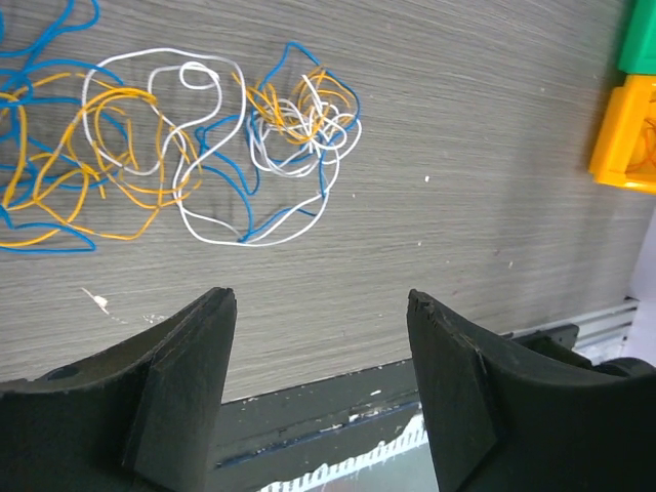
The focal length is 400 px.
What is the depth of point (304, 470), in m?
0.39
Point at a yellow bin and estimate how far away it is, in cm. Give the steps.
Location: (622, 163)
Edges: (622, 86), (622, 187)
Apparent size = 187 - 86 = 101 px
Physical size ≈ 11.3 cm
Distance from the camera = focal length * physical size / apparent size = 400 * 11.3 / 101 = 44.8 cm
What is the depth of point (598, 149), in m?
0.47
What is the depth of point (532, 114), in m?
0.42
